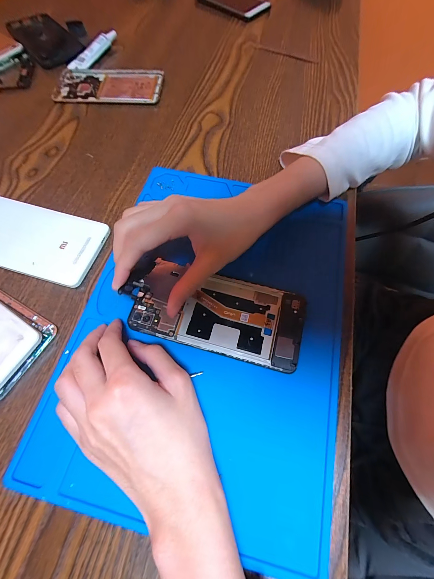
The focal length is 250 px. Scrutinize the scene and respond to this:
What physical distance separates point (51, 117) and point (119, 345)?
36.7 centimetres

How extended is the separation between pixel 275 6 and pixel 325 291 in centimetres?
55.8

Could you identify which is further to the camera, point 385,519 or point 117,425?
point 385,519

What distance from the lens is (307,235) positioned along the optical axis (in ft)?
0.85

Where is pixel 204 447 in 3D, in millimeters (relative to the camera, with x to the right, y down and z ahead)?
(-8, 103, 162)

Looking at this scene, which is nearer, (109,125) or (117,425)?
(117,425)

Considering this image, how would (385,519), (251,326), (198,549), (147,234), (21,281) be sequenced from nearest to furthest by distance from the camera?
(198,549) < (147,234) < (251,326) < (21,281) < (385,519)

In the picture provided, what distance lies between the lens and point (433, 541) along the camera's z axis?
291 mm

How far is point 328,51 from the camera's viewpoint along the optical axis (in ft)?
1.34

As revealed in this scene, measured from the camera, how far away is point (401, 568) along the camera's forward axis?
328mm

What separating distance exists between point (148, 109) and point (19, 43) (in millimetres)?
266

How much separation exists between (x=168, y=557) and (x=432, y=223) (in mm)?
611

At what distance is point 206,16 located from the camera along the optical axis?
0.49 meters

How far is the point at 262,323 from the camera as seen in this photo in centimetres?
22.0

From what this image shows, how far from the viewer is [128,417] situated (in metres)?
0.15

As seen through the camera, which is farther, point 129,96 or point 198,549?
point 129,96

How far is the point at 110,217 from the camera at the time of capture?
0.904 ft

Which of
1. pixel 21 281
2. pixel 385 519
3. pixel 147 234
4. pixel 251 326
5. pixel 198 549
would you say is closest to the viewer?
pixel 198 549

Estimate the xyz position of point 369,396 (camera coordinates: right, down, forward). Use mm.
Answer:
(212, 149, 345)

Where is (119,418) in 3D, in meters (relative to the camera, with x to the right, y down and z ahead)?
(-0.057, 0.076, 0.147)

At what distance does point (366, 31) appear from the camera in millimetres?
374

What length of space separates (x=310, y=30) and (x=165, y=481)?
79.4cm

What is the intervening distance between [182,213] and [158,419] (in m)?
0.14
